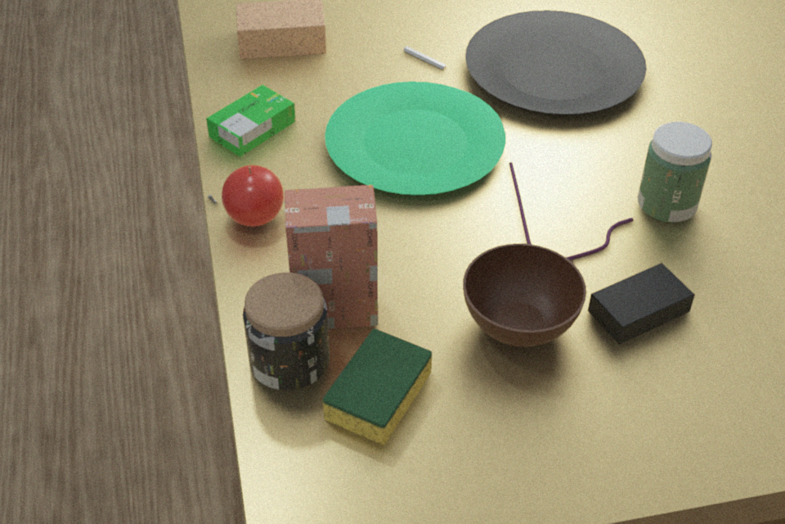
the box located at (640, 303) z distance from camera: 1.2m
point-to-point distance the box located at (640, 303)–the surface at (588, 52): 0.5m
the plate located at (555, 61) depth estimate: 1.6m
